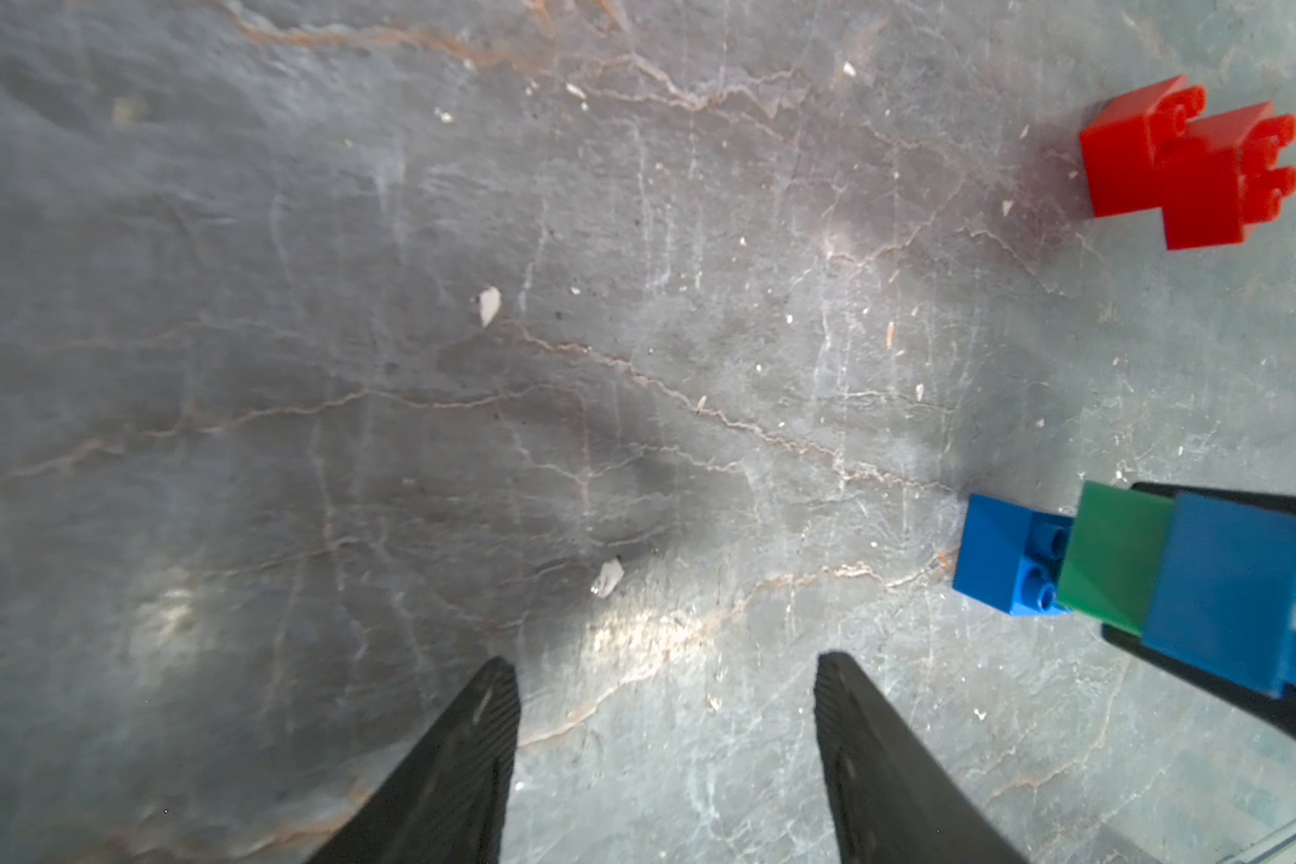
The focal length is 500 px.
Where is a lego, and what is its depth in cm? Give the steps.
Position in the image: (1014, 538)
Edges: (1007, 612), (1027, 509)
Size in pixels = √((1027 - 1007)² + (612 - 509)²) = 105 px
Real size ≈ 3.1 cm
Distance from the camera = focal length × real size / size in pixels = 500 × 3.1 / 105 = 14.8 cm
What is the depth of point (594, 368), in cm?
10.5
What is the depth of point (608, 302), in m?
0.10
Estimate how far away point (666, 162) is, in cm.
10.8
